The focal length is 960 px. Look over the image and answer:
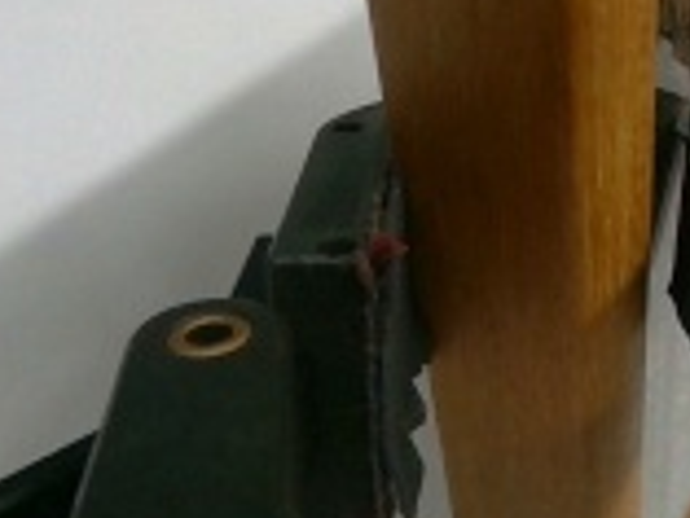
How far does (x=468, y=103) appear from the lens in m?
0.07

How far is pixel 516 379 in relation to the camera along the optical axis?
9.2 cm

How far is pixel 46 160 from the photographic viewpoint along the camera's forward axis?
0.734 ft

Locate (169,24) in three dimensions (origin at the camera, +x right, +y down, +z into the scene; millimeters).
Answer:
(-46, -62, 253)

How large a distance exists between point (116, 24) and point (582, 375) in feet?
0.64

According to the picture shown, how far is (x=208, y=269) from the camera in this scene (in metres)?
0.21

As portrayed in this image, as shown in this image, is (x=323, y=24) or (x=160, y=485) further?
(x=323, y=24)

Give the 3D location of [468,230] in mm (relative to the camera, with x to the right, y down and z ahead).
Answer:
(11, -3, 84)

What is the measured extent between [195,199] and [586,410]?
14.8 cm

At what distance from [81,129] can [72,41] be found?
0.094ft

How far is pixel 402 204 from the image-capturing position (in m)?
0.09

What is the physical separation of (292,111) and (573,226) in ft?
0.57

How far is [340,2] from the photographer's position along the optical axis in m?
0.27

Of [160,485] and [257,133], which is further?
[257,133]

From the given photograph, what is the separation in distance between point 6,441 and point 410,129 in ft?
0.44

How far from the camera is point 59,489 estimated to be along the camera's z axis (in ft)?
0.24

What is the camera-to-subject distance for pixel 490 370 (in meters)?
0.09

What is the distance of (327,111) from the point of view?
0.24 m

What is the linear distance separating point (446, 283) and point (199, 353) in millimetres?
27

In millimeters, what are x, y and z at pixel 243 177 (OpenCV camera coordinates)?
(-23, -20, 230)
